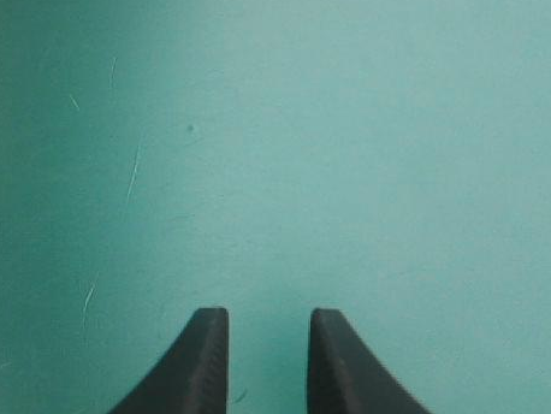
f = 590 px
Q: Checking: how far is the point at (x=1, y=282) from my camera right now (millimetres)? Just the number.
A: 338
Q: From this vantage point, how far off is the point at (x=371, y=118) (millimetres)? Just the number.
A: 352
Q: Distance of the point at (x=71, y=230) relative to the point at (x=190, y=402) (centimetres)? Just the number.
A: 28.1
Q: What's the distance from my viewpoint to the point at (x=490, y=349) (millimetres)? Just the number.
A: 325
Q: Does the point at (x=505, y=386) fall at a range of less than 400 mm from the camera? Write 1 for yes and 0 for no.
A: 1
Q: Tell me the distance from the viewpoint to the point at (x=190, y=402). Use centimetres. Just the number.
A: 8.3
